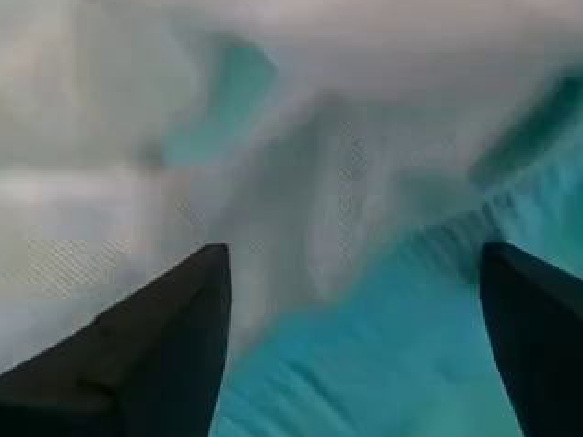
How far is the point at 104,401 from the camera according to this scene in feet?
0.19

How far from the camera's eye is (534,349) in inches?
3.57

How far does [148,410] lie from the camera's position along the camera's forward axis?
0.06m

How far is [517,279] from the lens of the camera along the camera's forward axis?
0.09 meters

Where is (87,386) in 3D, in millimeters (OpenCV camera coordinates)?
(-20, 16, 60)

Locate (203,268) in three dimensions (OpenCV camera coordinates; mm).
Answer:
(-13, 7, 92)

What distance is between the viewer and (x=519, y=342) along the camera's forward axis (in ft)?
0.31

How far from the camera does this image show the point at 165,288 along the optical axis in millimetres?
82

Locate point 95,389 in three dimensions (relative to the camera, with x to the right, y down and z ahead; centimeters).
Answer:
(-1.9, 1.6, 5.9)

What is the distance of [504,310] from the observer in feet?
0.33

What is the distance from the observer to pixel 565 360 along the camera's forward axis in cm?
8.2

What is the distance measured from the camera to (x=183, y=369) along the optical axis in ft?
0.25
